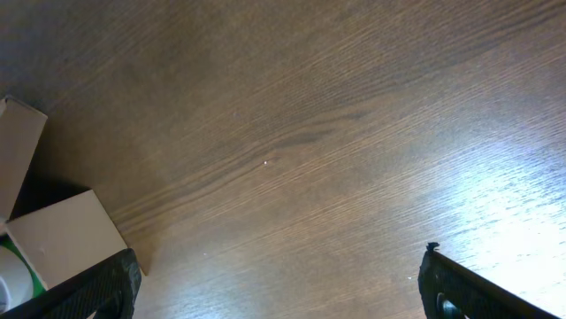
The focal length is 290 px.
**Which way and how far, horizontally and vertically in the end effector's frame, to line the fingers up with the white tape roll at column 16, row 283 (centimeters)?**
Shift 30.6cm to the left and 19.7cm down.

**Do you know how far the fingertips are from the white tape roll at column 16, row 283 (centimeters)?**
About 40.0cm from the white tape roll at column 16, row 283.

